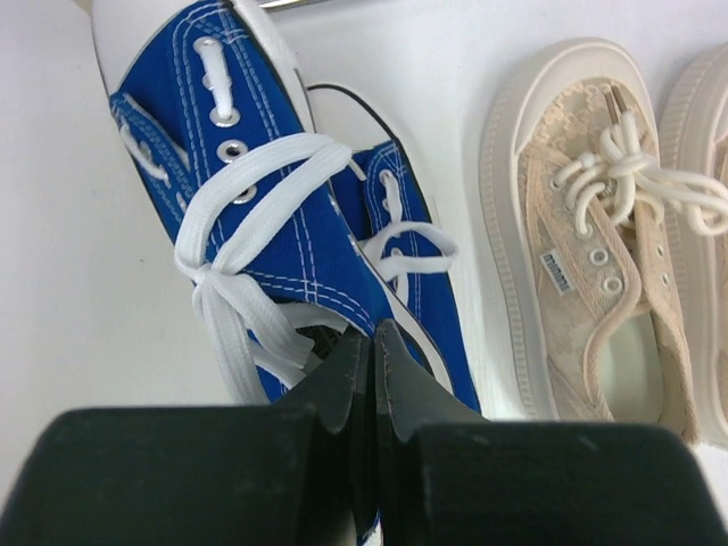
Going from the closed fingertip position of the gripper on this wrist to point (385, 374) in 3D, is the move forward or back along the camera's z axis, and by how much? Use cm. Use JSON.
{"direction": "back", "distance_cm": 5.4}

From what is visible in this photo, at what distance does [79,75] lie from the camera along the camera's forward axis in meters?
0.302

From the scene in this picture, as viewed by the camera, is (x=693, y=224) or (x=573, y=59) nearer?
(x=693, y=224)

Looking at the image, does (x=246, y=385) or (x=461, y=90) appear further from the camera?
(x=461, y=90)

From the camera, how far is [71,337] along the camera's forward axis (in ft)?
1.000

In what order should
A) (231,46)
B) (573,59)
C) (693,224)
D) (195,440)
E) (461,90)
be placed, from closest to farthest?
(195,440), (231,46), (693,224), (573,59), (461,90)

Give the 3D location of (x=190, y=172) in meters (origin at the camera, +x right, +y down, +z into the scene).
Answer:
(-0.062, -0.035, 0.152)

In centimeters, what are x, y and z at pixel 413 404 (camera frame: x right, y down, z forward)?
(0.8, 2.3, 7.9)

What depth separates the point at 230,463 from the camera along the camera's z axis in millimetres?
32

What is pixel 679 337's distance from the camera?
21.8 cm

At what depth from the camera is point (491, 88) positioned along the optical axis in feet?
0.970

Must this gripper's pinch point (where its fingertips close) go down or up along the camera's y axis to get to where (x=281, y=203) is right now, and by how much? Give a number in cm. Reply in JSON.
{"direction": "up", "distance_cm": 4.1}

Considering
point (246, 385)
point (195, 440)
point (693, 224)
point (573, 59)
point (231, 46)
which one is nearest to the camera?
point (195, 440)

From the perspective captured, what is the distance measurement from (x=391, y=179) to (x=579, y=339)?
5.19 inches

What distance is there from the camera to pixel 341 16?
29.7 cm

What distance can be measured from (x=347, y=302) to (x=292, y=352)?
0.023 m

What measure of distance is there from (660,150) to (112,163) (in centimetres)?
36.5

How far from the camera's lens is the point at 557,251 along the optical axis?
236 mm

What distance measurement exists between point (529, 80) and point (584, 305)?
5.17 inches

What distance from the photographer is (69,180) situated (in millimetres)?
303

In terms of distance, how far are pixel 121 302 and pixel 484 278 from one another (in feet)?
0.814

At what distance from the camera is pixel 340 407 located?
0.077 m

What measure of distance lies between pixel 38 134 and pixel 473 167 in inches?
11.79

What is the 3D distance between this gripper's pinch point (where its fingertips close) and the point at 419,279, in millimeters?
100

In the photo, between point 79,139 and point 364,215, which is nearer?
point 364,215

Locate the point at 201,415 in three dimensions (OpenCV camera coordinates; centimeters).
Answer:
(-1.3, 1.1, 3.4)

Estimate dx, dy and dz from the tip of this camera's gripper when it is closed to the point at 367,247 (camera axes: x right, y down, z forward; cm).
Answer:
(-0.2, -3.3, 8.2)
